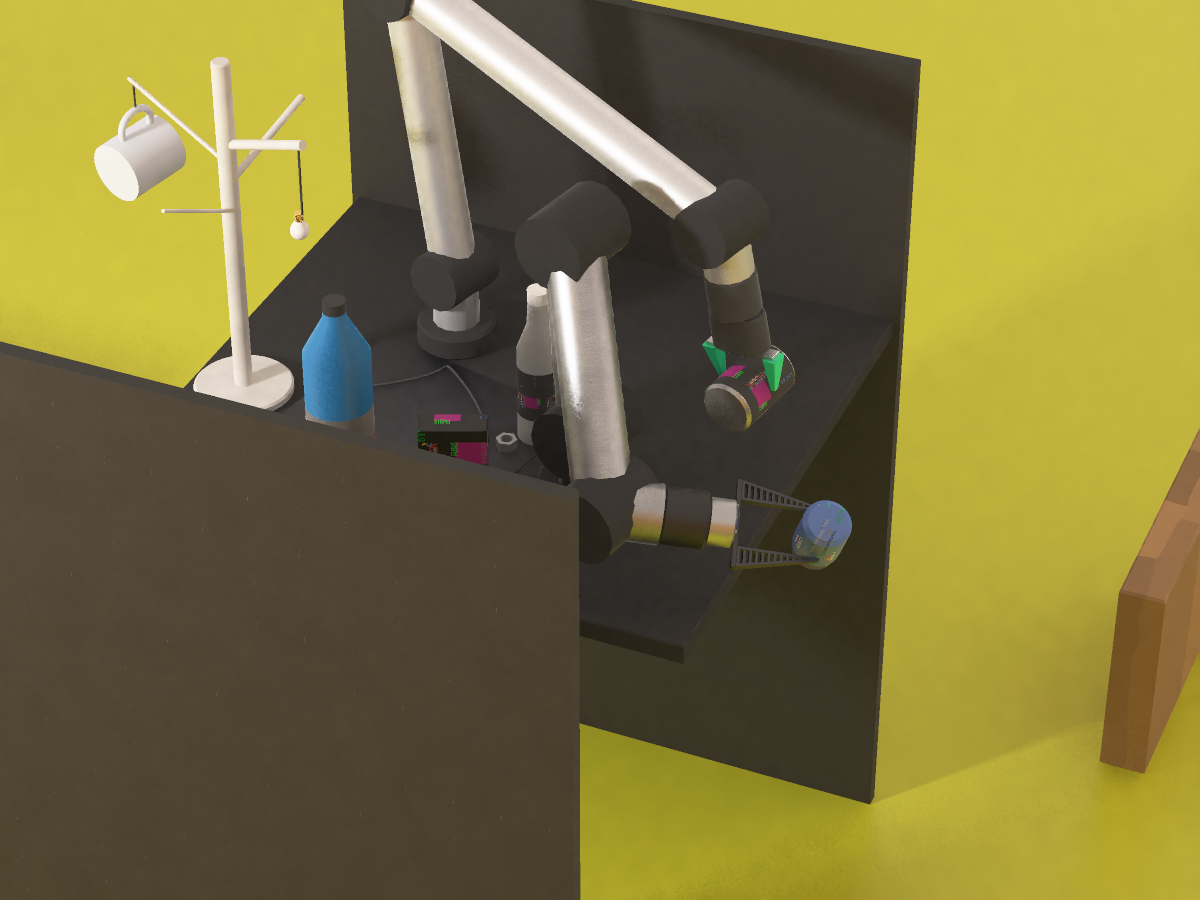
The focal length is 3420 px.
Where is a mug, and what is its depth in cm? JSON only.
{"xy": [139, 155], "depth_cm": 453.9}
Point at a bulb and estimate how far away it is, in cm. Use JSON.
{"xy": [299, 227], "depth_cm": 442.1}
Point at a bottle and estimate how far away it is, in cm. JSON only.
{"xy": [534, 364], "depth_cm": 449.6}
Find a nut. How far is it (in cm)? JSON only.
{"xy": [506, 442], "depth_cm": 455.8}
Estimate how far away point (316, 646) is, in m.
3.958
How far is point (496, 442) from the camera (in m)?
4.568
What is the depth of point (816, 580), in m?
5.143
